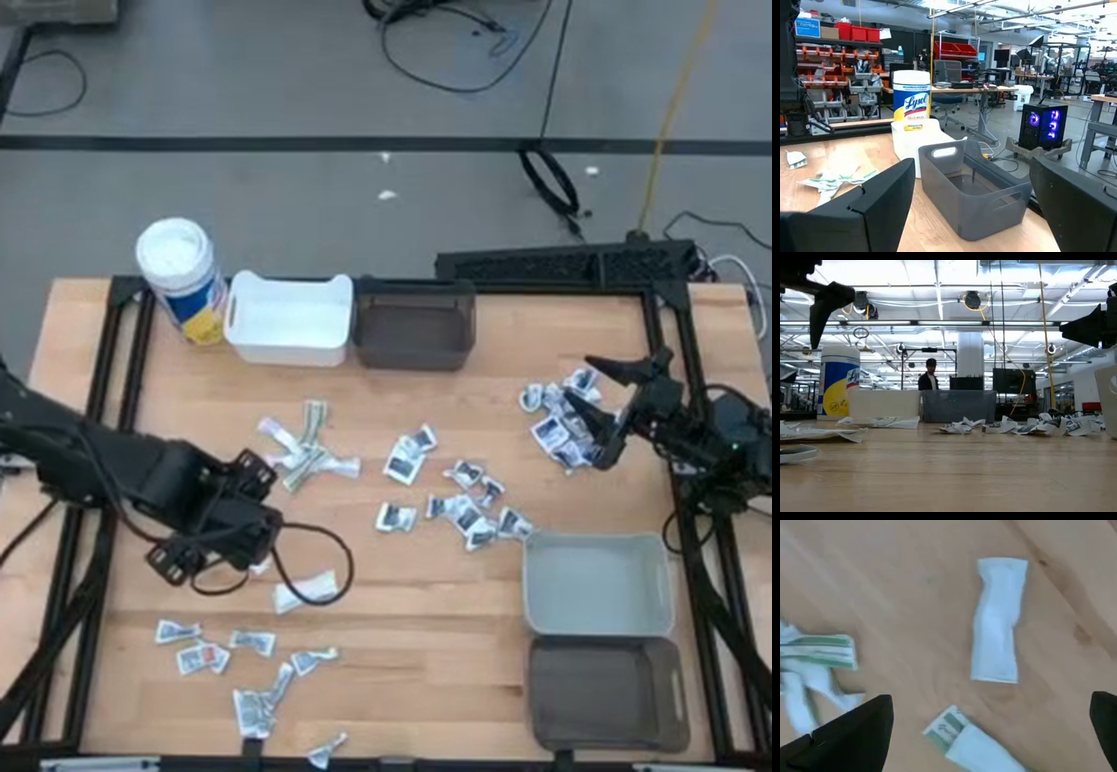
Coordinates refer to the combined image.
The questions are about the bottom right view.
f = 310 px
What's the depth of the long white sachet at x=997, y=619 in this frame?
Estimated at 8.1 in.
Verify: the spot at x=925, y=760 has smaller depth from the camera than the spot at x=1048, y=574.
No.
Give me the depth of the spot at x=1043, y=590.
About 7.8 in from the camera.
